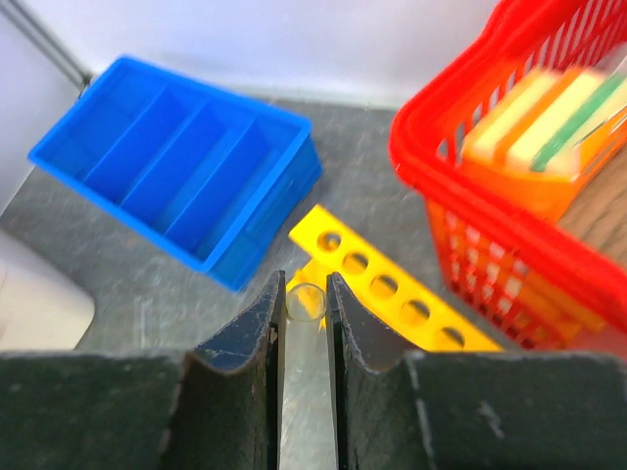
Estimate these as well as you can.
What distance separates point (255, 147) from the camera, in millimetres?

486

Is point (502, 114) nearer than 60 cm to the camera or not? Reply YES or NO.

YES

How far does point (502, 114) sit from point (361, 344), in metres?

0.203

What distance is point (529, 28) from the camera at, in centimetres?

21.1

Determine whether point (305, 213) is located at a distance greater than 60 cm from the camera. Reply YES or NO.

NO

